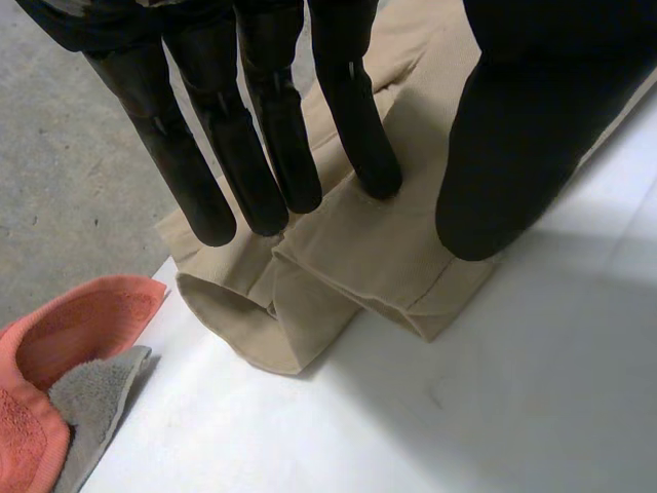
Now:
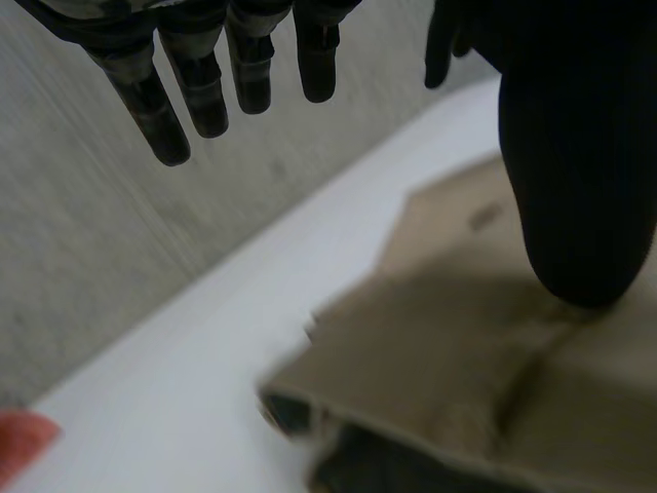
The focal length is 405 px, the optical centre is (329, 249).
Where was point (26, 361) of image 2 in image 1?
[114, 259]
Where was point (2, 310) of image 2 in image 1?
[79, 214]
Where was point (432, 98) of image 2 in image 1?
out of view
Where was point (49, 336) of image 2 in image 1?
[128, 233]
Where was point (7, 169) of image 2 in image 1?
[37, 68]
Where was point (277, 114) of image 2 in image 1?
out of view
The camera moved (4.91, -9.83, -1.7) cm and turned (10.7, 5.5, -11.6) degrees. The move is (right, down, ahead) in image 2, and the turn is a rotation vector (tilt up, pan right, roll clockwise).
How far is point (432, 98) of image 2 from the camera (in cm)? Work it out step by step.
Same point in image 1: out of view, so can't triangulate
Estimated depth: about 85.3 cm
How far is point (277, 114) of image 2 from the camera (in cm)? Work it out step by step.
Same point in image 1: out of view, so can't triangulate
Estimated depth: about 67.6 cm
